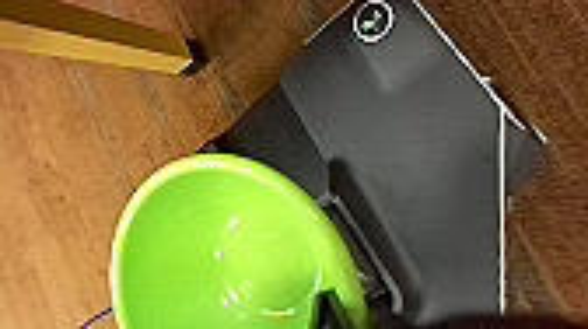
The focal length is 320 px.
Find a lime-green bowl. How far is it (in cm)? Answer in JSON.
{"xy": [232, 246], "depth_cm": 16.4}
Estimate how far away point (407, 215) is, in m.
0.415
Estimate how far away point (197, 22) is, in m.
0.922
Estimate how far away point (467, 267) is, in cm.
38.1
